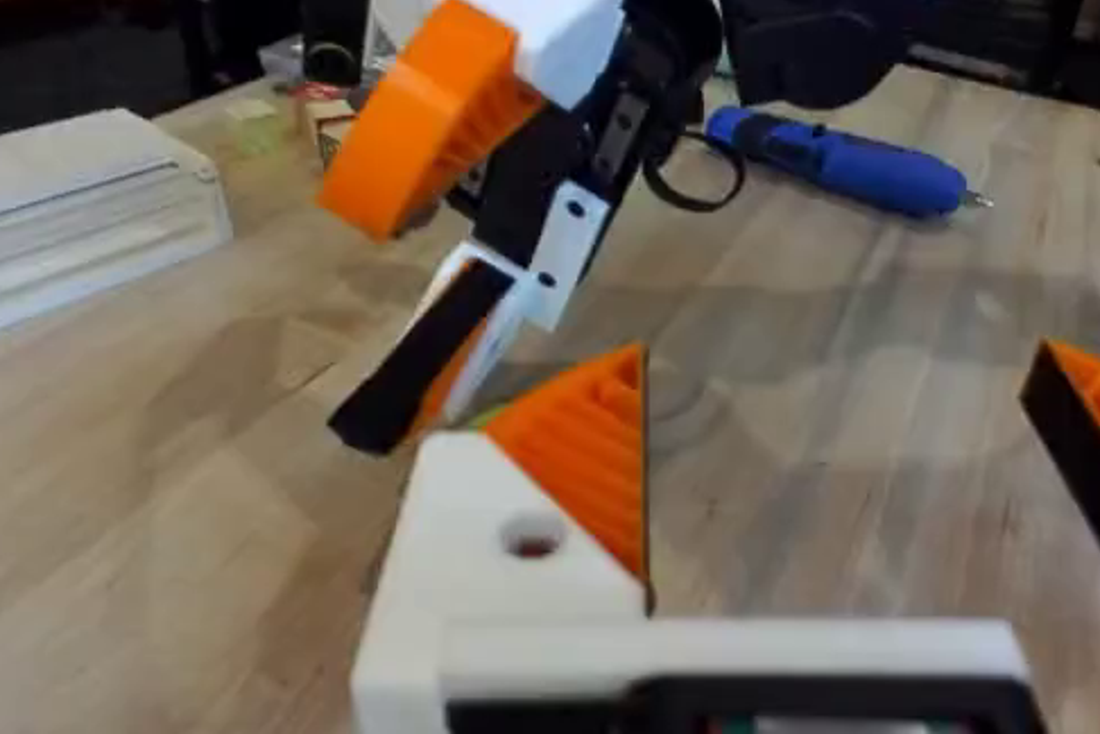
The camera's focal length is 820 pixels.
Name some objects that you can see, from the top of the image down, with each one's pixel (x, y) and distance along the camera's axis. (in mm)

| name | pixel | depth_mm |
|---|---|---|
| small wooden block | [329, 123] | 593 |
| blue electric screwdriver | [881, 175] | 608 |

